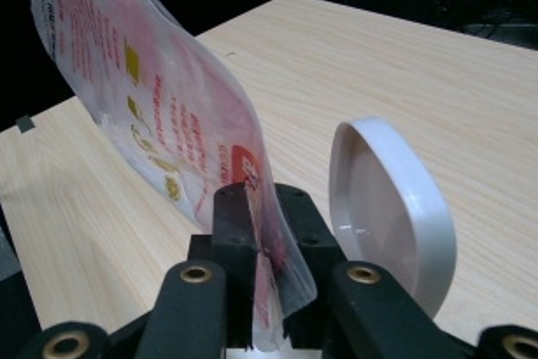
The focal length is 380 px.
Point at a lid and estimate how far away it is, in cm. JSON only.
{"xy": [417, 244], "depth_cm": 10.7}
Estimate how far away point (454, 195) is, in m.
0.324
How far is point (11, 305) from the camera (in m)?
0.429
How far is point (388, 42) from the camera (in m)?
0.519
